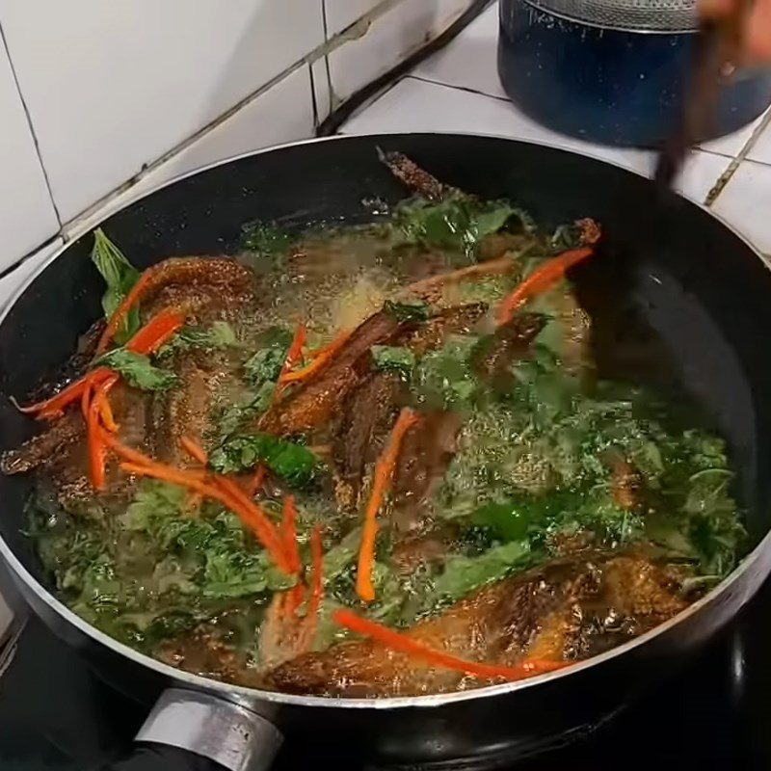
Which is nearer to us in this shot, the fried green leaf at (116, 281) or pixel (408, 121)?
The fried green leaf at (116, 281).
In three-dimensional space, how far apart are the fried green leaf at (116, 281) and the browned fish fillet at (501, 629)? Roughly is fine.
Around 226 millimeters.
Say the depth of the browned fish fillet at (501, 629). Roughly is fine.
Around 598 millimeters.
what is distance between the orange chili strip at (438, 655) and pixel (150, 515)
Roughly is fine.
Around 128 millimeters.
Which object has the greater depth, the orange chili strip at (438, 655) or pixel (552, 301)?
Pixel (552, 301).
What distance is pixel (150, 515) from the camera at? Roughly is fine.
Around 644 millimeters.
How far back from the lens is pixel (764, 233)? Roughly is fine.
Around 758 millimeters.
